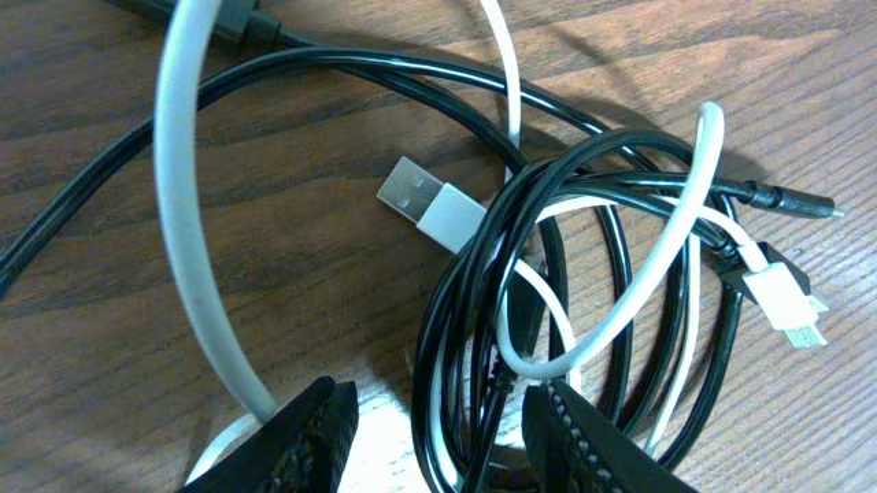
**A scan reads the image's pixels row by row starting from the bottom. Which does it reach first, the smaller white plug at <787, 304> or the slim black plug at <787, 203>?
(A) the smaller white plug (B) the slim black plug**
A

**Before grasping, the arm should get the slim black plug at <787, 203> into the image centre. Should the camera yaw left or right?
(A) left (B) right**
B

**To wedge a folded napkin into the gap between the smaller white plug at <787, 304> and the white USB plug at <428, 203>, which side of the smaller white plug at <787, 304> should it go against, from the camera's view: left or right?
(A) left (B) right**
A

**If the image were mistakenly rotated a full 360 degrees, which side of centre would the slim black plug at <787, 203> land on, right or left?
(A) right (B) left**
A

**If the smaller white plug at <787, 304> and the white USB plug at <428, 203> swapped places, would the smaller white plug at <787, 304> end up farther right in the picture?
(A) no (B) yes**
A

